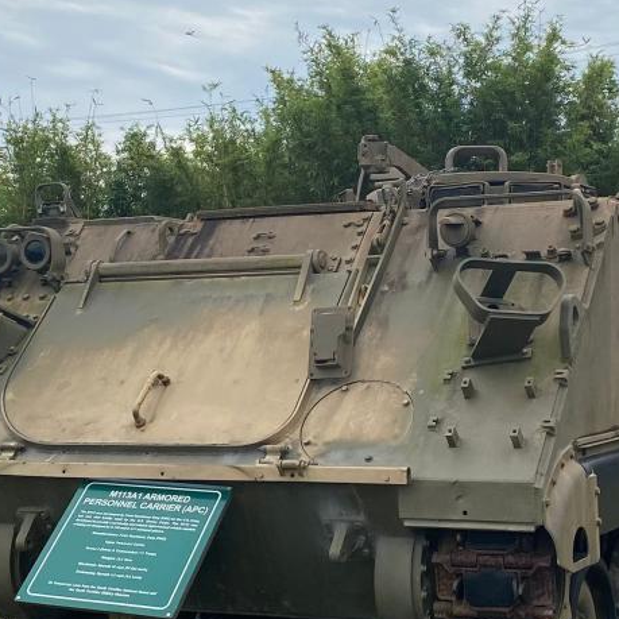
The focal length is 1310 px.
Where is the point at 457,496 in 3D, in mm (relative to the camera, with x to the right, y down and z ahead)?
(547, 691, 4801)

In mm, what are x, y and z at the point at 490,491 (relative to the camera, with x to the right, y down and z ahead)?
(660, 664, 4753)

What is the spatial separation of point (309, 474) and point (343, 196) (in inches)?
139

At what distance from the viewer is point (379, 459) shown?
501 centimetres

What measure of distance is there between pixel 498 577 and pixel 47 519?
6.63 feet

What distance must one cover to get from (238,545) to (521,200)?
6.71 ft

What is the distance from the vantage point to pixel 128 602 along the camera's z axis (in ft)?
15.9

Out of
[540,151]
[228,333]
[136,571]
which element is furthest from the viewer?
[540,151]

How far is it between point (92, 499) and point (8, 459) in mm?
482

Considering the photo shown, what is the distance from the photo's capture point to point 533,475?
15.6 ft

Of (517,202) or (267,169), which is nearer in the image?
(517,202)

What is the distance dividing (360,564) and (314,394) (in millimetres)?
729

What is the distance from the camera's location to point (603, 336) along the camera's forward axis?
5544 millimetres

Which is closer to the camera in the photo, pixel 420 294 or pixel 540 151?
pixel 420 294

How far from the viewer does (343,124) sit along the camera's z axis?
16072 mm

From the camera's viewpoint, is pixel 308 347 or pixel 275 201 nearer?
pixel 308 347

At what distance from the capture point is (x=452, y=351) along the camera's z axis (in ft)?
17.7

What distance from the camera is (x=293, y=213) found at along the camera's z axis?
6.62m

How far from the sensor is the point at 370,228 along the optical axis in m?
6.20

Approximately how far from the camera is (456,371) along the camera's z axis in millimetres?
5290

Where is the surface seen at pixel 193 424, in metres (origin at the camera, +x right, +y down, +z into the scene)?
(-0.49, 0.48, 5.46)

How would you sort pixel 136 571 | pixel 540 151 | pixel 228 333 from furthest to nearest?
pixel 540 151 > pixel 228 333 > pixel 136 571

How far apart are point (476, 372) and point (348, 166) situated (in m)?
11.1
